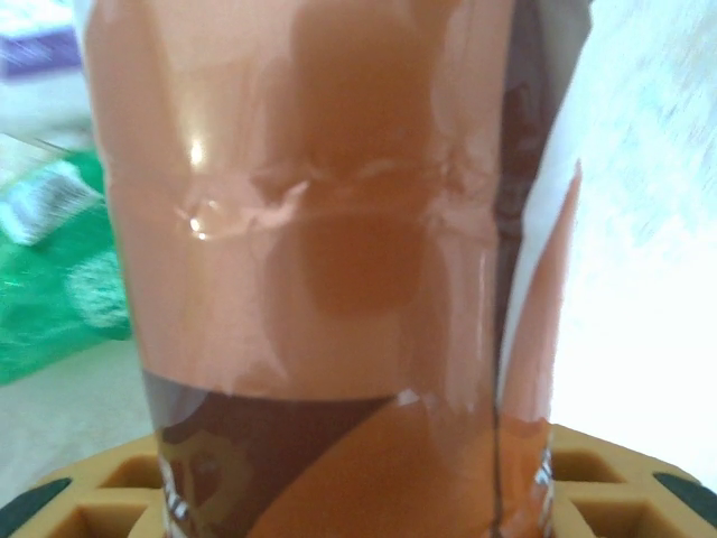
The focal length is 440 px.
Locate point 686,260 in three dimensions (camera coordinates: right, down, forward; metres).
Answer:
(0.110, -0.002, 0.143)

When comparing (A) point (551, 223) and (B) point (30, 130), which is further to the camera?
(B) point (30, 130)

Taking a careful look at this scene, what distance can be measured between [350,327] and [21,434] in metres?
0.219

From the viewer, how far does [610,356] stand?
0.147m

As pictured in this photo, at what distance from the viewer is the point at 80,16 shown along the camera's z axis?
140mm

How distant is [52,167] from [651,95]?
0.202 meters

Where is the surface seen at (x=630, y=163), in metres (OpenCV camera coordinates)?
(0.094, -0.035, 0.147)

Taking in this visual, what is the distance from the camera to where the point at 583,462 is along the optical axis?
6.5cm

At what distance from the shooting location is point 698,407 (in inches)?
5.56

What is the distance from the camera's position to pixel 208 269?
5.5cm

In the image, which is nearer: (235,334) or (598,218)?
(235,334)

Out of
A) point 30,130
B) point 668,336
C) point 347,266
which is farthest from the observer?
point 30,130

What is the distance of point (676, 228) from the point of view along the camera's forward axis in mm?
144

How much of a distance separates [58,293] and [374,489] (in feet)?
0.483

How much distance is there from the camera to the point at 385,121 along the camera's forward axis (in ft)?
0.178

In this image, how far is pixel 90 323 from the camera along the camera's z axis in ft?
0.506

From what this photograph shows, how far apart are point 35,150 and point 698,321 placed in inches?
10.85
